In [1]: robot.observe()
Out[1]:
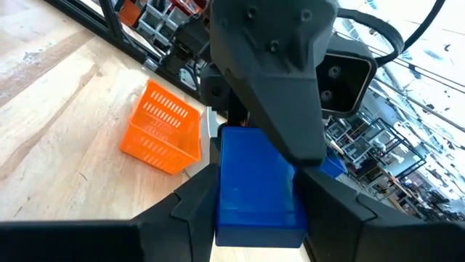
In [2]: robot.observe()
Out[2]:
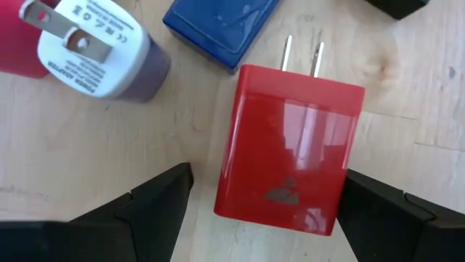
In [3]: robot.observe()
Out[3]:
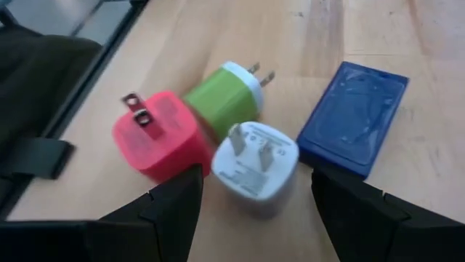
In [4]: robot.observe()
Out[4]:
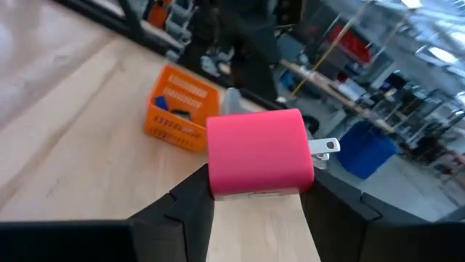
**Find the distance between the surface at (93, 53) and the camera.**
16.6 inches

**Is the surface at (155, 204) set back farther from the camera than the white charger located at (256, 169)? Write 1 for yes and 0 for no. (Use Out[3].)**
0

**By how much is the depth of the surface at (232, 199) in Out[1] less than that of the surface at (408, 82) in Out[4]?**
155.0 inches

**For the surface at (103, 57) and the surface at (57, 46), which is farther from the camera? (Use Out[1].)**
the surface at (103, 57)

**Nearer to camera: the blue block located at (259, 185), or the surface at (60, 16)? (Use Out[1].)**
the blue block located at (259, 185)

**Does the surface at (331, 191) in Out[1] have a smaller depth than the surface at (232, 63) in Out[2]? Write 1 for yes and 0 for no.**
1

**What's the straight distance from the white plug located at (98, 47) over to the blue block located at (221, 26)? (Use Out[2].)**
1.8 inches

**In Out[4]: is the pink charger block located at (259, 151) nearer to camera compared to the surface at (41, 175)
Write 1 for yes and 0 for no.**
1

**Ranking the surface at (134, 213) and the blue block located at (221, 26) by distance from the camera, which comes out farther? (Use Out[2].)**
the blue block located at (221, 26)

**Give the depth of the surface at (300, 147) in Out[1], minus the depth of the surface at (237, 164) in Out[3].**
-0.9 inches

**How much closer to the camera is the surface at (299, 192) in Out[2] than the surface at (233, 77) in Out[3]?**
1.4 inches

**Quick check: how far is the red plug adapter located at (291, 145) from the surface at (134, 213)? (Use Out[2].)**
2.1 inches

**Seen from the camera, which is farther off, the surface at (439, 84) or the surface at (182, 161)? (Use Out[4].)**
the surface at (439, 84)

